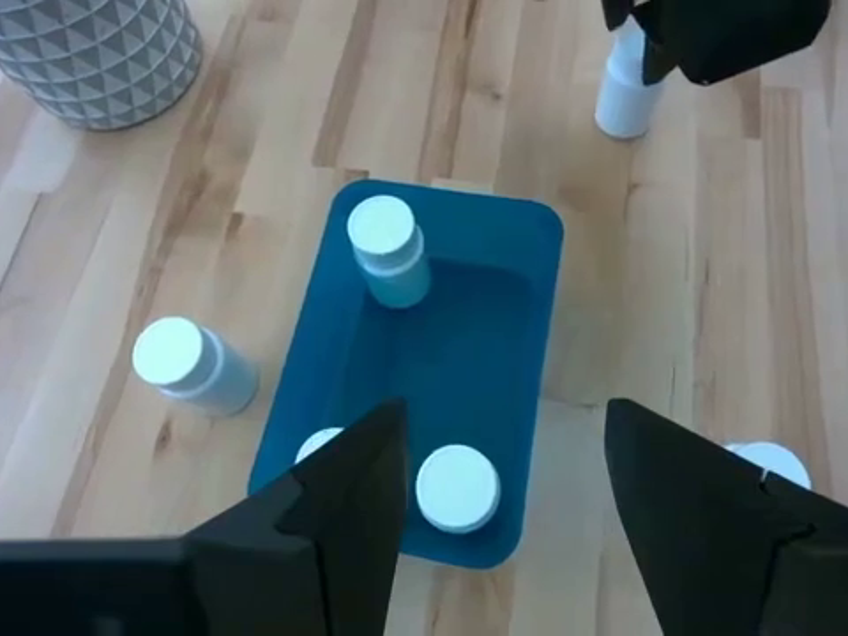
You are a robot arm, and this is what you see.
Which object, the white cap near (458, 477) or the bottle near (387, 239), has more distance to the camera?
My answer is the bottle.
For a 1 cm opening, is the bottle near (387, 239) narrow enough? Return a boolean.
False
Tell me how far it is between the bottle near (387, 239) and the white cap near (458, 477).
12.5 cm or so.
